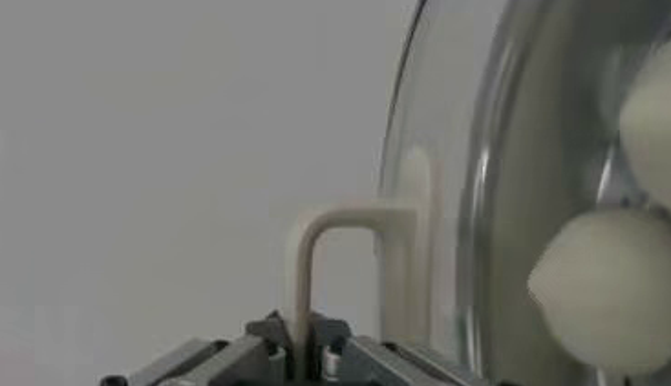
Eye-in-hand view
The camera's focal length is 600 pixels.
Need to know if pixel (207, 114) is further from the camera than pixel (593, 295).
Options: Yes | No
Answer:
Yes
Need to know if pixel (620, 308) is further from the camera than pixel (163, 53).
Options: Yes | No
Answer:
No
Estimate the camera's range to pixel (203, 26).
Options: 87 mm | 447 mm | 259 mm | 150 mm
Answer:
447 mm
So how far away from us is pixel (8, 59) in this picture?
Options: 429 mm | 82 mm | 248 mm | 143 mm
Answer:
429 mm
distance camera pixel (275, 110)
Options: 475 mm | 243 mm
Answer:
475 mm
